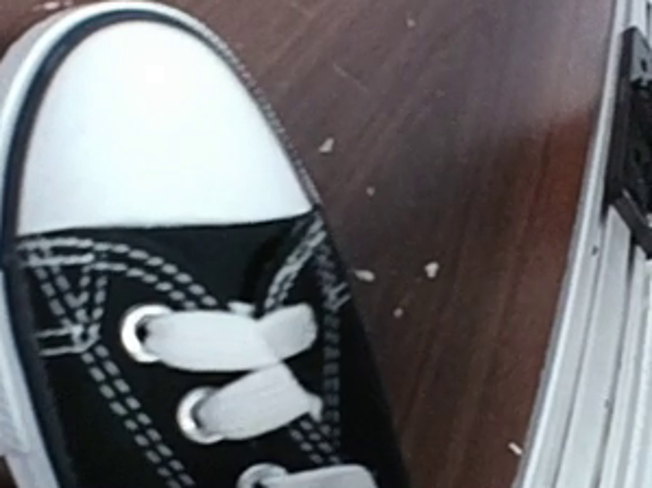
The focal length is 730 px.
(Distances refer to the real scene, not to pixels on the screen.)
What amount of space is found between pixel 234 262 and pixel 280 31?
0.11 m

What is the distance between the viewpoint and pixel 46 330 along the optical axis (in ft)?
0.37

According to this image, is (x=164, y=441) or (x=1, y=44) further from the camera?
(x=1, y=44)

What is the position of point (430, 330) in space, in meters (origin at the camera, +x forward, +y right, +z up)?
(0.228, 0.033, -0.027)

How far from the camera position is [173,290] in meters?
0.12

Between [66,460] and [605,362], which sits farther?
[605,362]

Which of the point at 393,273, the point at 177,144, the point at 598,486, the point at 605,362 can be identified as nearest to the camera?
the point at 177,144

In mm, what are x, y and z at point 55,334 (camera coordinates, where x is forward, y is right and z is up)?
(112, -44, -14)

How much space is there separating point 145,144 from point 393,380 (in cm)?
11.2

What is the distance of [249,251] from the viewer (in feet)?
0.46

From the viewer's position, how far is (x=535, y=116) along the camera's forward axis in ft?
1.08

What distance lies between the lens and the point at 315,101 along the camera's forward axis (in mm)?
226

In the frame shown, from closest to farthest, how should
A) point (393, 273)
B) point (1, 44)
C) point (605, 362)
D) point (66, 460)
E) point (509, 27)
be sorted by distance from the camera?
point (66, 460)
point (1, 44)
point (393, 273)
point (605, 362)
point (509, 27)

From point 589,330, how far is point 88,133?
0.24m

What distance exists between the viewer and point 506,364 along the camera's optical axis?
0.25 m

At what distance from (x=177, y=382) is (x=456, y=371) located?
0.13m

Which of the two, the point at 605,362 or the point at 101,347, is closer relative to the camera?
the point at 101,347

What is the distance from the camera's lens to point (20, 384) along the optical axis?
0.11 metres

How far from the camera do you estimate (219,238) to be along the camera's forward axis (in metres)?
0.13

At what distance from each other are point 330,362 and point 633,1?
1.670 ft

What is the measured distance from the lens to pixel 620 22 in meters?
0.49

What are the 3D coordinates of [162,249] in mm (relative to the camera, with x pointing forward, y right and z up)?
(120, -27, -1)
